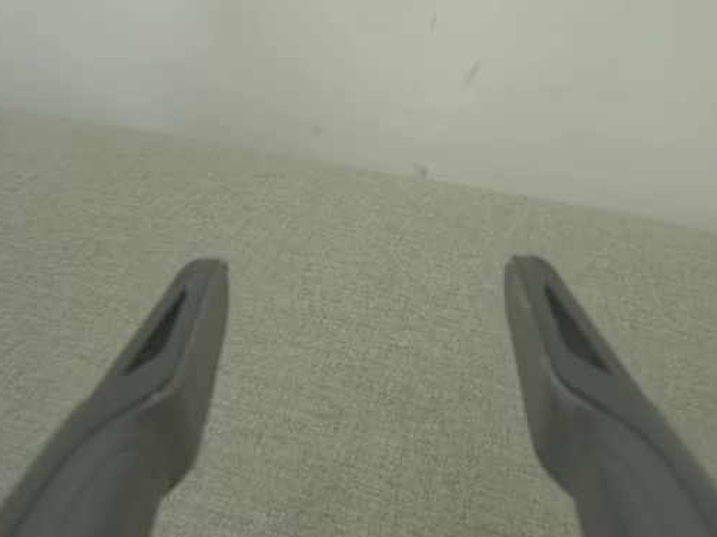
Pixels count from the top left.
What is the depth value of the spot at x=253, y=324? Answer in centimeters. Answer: 27.0 centimeters
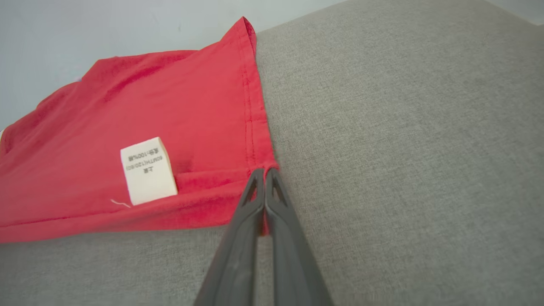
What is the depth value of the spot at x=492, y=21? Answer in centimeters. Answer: 19.5 centimeters
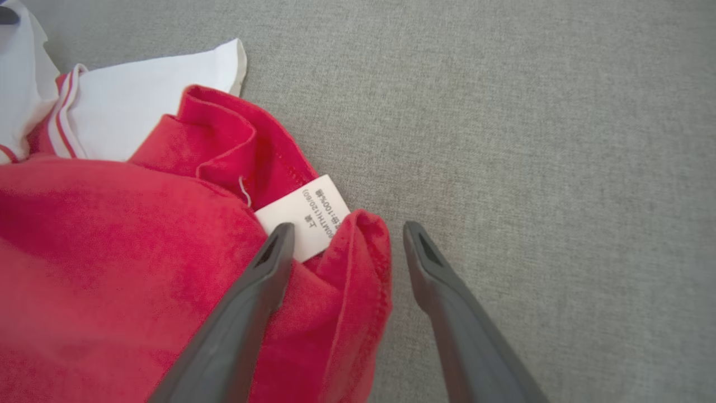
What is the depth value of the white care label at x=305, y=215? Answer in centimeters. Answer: 10.1 centimeters
